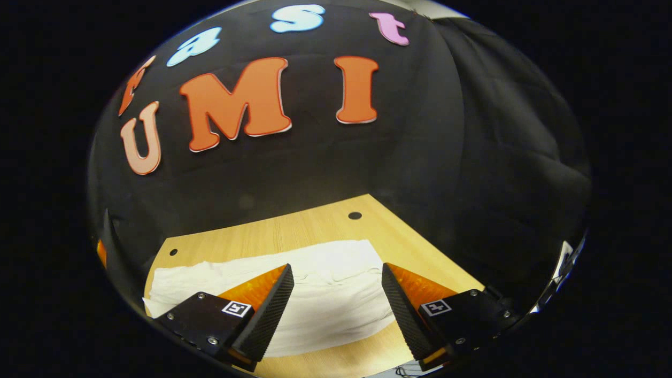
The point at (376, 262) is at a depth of 16.7 inches.
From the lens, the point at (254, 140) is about 19.1 inches away.
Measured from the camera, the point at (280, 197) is 25.4 inches away.
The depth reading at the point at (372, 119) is 24.0 inches.
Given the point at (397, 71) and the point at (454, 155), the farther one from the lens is the point at (454, 155).
